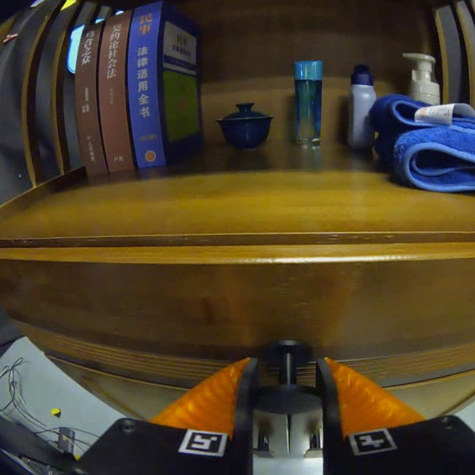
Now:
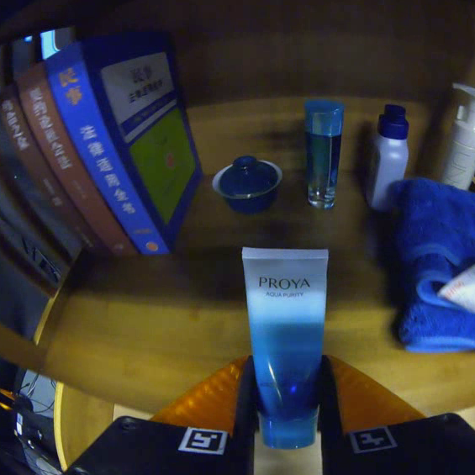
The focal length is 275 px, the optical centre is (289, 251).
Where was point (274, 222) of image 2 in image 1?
[265, 151]
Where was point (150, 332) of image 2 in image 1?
[123, 193]
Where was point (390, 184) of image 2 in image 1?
[368, 113]
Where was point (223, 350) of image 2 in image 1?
[199, 190]
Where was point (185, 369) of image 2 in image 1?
[148, 203]
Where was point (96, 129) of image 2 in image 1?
[149, 50]
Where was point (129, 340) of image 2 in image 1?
[97, 200]
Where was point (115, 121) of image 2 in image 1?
[162, 51]
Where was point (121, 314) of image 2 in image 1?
[99, 191]
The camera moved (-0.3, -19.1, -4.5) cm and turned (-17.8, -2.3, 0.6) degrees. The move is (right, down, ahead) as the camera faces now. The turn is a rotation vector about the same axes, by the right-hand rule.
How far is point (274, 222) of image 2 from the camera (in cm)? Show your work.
Same point in image 1: (265, 151)
Lens distortion: too large to triangulate
Depth by eye: about 30.1 cm
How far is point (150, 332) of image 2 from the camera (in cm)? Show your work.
Same point in image 1: (123, 193)
Lens distortion: too large to triangulate
Depth by eye: about 21.3 cm
